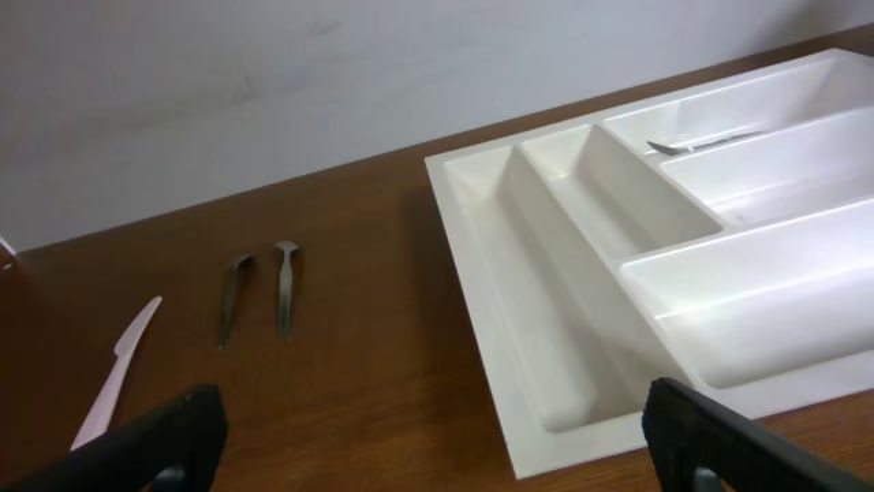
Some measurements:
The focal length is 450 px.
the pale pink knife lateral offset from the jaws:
left: 0.258 m
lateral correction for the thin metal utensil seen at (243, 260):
left
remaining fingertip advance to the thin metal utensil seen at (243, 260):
0.346 m
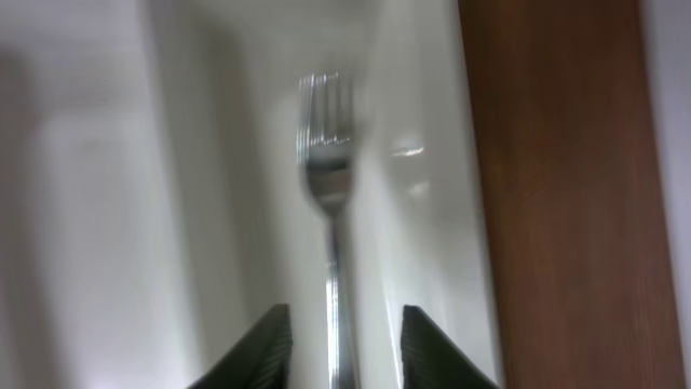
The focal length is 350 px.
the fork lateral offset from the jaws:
left: 0.009 m
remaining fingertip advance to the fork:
0.107 m
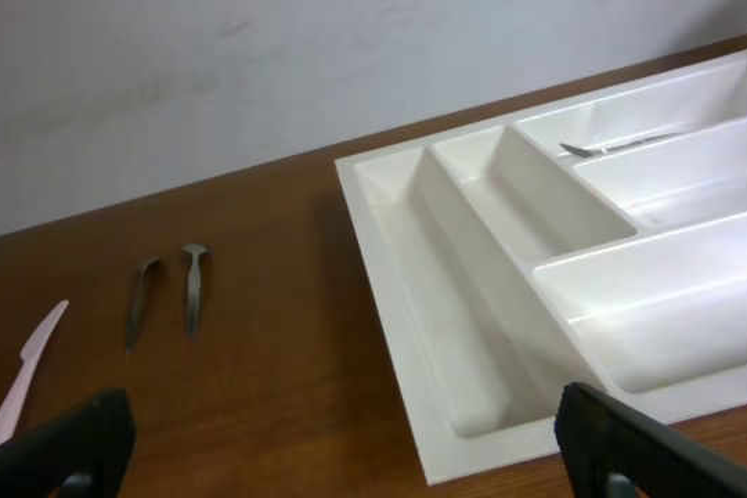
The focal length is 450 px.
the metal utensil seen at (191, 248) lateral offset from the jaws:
left: 0.167 m
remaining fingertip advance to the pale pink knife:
0.166 m
